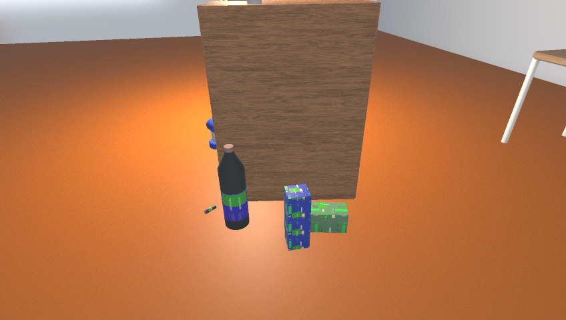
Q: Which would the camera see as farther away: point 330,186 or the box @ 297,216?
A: point 330,186
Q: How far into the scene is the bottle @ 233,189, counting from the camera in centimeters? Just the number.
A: 99.4
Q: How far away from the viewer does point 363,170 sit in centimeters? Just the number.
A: 140.9
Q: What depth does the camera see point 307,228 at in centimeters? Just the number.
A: 96.0
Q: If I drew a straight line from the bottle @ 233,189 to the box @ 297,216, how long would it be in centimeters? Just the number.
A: 22.7
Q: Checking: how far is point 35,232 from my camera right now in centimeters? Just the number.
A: 108.6
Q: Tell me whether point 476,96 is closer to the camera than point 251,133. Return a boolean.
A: False
